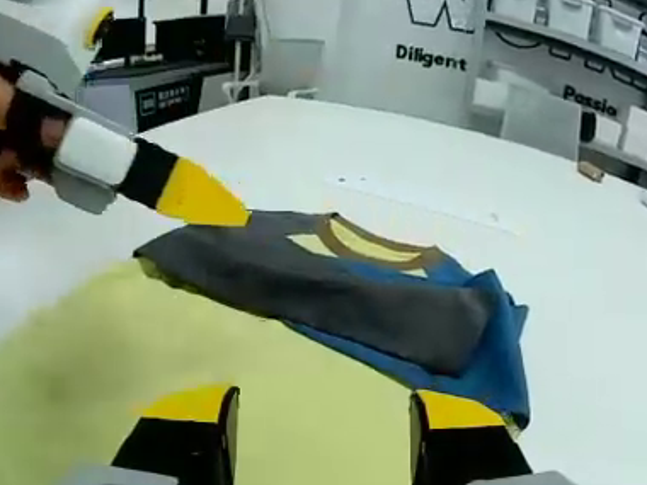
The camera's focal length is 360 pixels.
What's the camera's distance to pixel (x=218, y=281) (millimetres)? No need to be exact.
Roughly 293mm from the viewpoint.
What's the camera's distance to pixel (x=217, y=102) (millimetres)? No need to be exact.
Roughly 2354mm from the viewpoint.
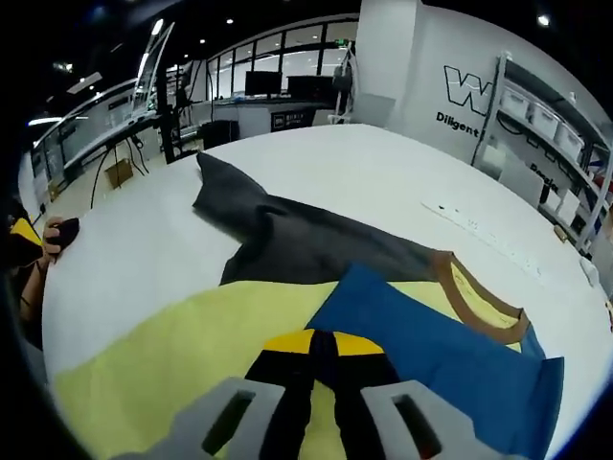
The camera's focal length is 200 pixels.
What's the camera's distance to pixel (x=419, y=207) (millimetres)? No need to be exact.
Roughly 263mm from the viewpoint.
What's the camera's distance to pixel (x=337, y=91) (millimetres)? No need to be exact.
Roughly 1910mm from the viewpoint.
